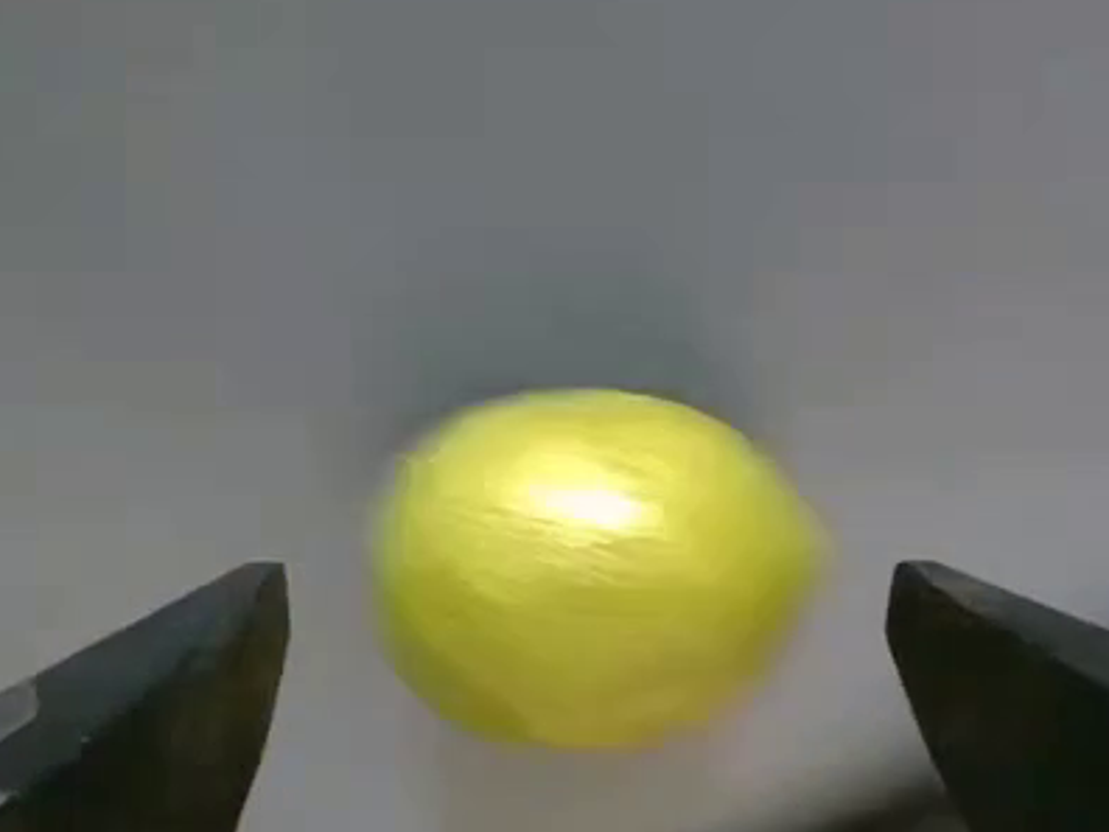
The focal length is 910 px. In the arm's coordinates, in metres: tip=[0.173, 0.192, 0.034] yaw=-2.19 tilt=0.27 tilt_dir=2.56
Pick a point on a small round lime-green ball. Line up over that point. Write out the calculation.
Small round lime-green ball: at (592, 561)
Spot straight below the gripper: (615, 593)
Gap right in the image ≈ -0.002 m
Gap up in the image ≈ 0.003 m
Image right, in the arm's axes = (cos(yaw), sin(yaw)) = (cos(-2.19), sin(-2.19)) = (-0.580, -0.814)
Image up, in the arm's axes = (-sin(yaw), cos(yaw)) = (0.814, -0.580)
Move = gap right * image right + gap up * image up = -0.002 * (-0.580, -0.814) + 0.003 * (0.814, -0.580) = (0.004, 0.000) m
New position = tip + move = (0.173, 0.192) + (0.004, 0.000) = (0.177, 0.192) m
Length of the move = sqrt(0.004^2 + 0.000^2) = 0.004 m
Lined up before the move (within 0.02 m)? 0.004 < 0.02, so yes
